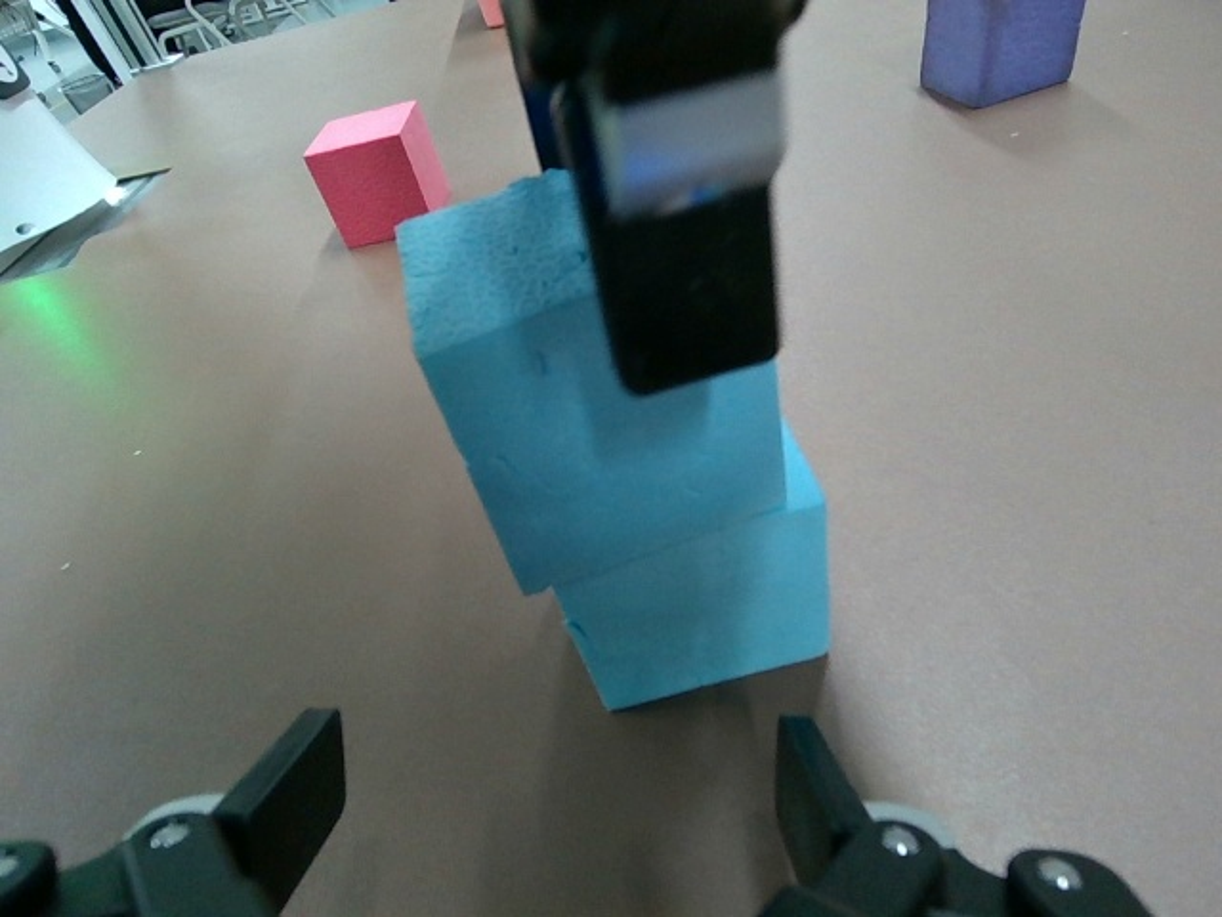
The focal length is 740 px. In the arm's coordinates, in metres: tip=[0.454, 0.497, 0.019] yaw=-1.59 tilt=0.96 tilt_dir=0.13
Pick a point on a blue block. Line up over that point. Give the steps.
Blue block: at (995, 52)
Spot straight below the gripper: (597, 786)
Error right in the picture: about 0.229 m
Error up in the picture: about 0.367 m
Picture right, in the arm's axes = (cos(yaw), sin(yaw)) = (cos(-1.59), sin(-1.59)) = (-0.019, -1.000)
Picture up, in the arm's axes = (-sin(yaw), cos(yaw)) = (1.000, -0.019)
Move = error right * picture right + error up * picture up = 0.229 * (-0.019, -1.000) + 0.367 * (1.000, -0.019) = (0.363, -0.236) m
New position = tip + move = (0.454, 0.497) + (0.363, -0.236) = (0.817, 0.261) m
Distance to move = sqrt(0.363^2 + (-0.236)^2) = 0.433 m
Lined up before moving (within 0.02 m)? 0.433 >= 0.02, so no
